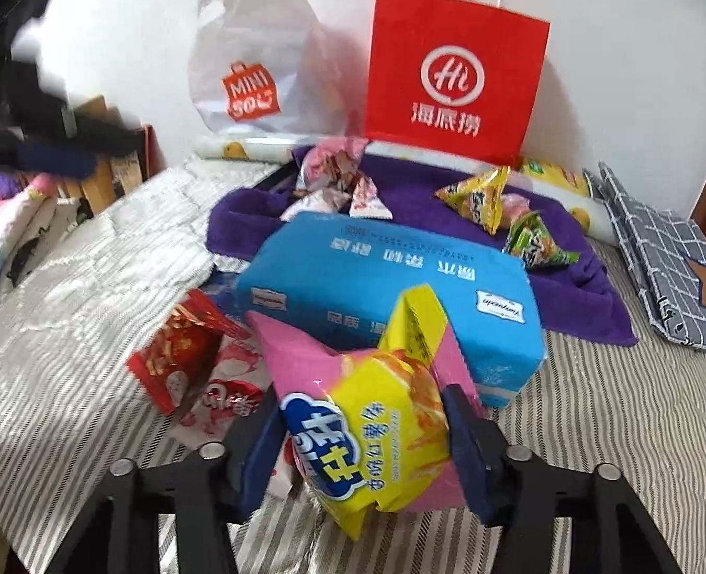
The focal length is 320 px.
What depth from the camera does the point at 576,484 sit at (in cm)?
5.7

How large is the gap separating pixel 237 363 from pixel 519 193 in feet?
1.202

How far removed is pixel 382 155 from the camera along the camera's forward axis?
0.383 meters

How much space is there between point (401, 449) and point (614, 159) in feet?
2.028

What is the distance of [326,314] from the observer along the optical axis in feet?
0.484

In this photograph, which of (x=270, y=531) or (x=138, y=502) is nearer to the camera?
(x=138, y=502)

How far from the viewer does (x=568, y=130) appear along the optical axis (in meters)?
0.411

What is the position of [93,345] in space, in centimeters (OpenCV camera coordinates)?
(-19.1, 3.9, 17.7)

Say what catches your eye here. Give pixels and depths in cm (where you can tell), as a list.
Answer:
- blue pack [385, 296]: 14.8 cm
- grey checked fabric bag [668, 259]
- red snack bag [179, 354]: 15.3 cm

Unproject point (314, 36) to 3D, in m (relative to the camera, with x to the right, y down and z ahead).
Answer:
(-0.058, -0.356, 0.355)

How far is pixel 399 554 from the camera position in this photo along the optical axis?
10.6cm

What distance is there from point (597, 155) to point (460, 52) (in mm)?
314

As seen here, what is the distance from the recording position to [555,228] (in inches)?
12.50

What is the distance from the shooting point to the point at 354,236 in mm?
181

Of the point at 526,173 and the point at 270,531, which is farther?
the point at 526,173

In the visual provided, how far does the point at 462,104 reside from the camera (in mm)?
366
